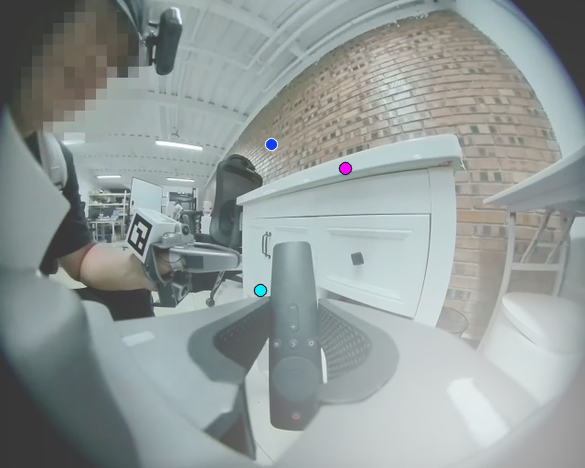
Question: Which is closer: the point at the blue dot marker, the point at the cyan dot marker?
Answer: point at the cyan dot marker

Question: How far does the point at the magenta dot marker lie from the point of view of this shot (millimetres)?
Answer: 300

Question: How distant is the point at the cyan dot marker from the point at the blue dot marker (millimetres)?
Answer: 1535

